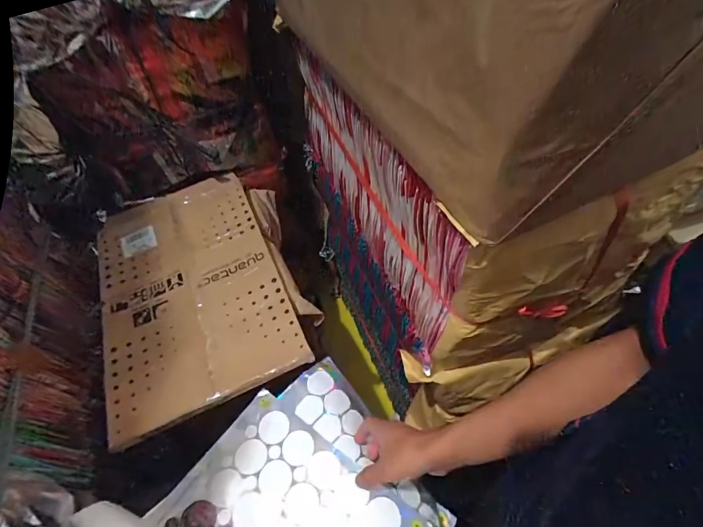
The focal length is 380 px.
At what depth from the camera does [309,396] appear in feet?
2.104

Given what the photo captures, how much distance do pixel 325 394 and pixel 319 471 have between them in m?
0.115

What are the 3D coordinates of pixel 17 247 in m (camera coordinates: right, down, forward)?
(-0.569, -0.027, 0.657)

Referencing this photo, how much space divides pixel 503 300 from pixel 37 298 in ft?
2.449

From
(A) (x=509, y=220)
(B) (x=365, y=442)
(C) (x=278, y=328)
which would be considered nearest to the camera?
(A) (x=509, y=220)

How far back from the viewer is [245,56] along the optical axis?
2.751 feet

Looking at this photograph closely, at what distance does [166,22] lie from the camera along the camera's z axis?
26.58 inches

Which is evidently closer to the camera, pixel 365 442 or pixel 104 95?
pixel 365 442

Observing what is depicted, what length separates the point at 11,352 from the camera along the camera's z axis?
0.562m

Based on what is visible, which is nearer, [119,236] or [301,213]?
[119,236]

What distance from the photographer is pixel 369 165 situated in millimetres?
631

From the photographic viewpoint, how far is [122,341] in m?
0.694

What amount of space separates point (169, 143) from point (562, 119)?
773 mm

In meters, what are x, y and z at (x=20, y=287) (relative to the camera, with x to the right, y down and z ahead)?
(-0.537, 0.040, 0.626)

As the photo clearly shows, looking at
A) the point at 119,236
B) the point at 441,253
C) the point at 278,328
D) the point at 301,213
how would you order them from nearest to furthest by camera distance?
the point at 441,253
the point at 278,328
the point at 119,236
the point at 301,213

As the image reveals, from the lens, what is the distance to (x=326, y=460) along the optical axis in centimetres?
58.2

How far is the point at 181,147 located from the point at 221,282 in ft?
1.034

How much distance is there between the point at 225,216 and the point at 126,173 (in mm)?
259

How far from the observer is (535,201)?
1.092 feet

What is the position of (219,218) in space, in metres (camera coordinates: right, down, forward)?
(-0.288, -0.098, 0.840)

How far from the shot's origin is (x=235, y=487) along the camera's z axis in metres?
0.569

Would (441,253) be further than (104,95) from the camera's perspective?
No

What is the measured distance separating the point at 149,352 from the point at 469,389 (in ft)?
1.872
